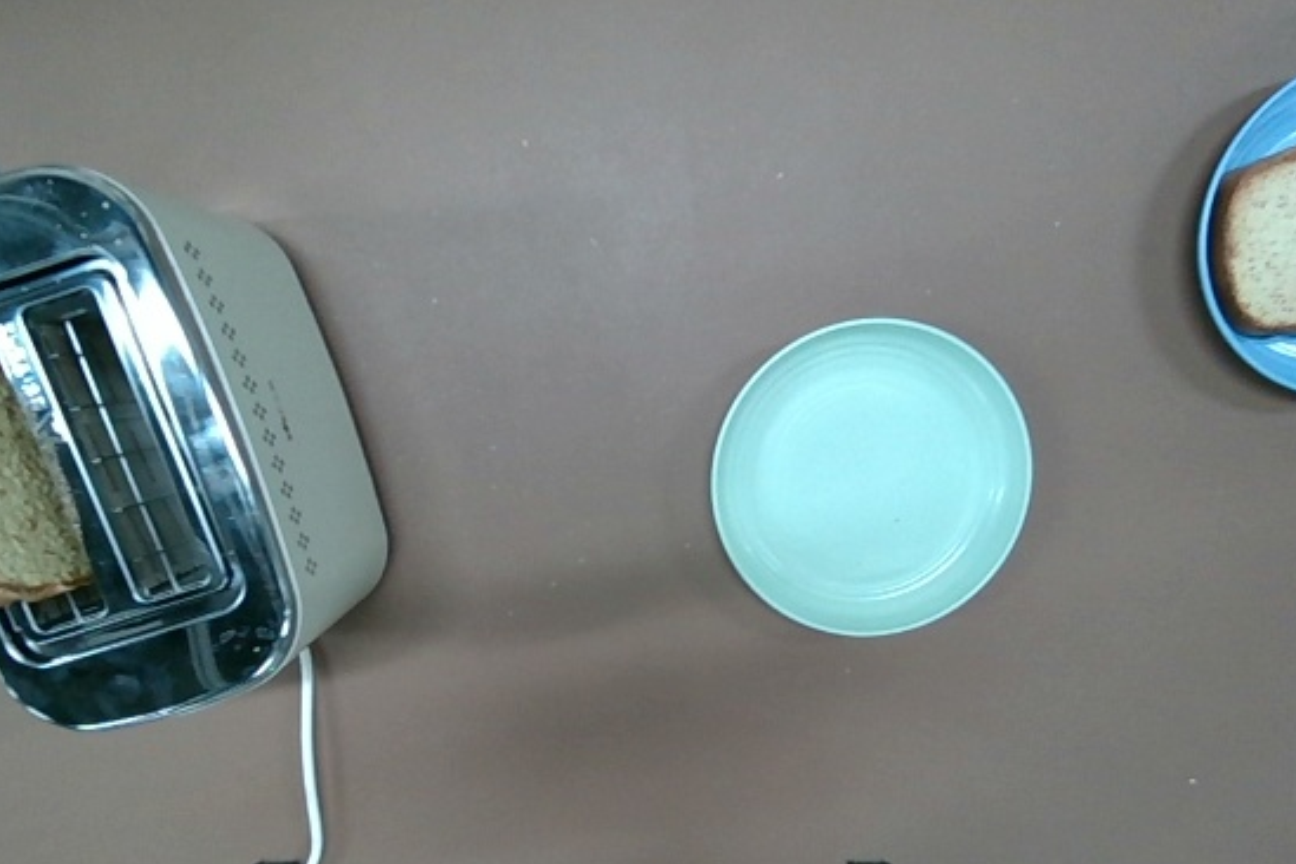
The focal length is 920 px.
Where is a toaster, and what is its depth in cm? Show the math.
Pixel: (147, 324)
Edges: (17, 171), (236, 693)
Span in pixels = √((236 − 17)² + (693 − 171)²) = 566 px
Actual span ≈ 24.6 cm
Distance from the camera = focal length × actual span ÷ span in pixels = 920 × 24.6 ÷ 566 = 40.0 cm
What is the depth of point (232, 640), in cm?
42.5
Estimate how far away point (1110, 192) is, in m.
0.56
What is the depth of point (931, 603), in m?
0.59
